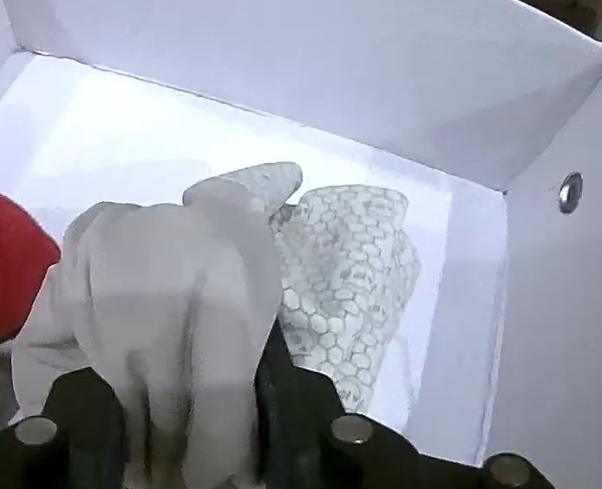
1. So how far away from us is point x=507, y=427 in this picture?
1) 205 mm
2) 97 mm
1) 205 mm
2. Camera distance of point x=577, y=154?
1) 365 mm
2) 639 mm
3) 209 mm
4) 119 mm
3) 209 mm
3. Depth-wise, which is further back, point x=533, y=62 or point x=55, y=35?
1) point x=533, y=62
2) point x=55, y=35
2) point x=55, y=35
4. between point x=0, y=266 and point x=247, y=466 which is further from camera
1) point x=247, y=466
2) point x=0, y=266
2) point x=0, y=266
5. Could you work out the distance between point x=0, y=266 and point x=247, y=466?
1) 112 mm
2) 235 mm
1) 112 mm
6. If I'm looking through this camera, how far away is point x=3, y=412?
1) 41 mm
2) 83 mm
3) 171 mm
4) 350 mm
3) 171 mm
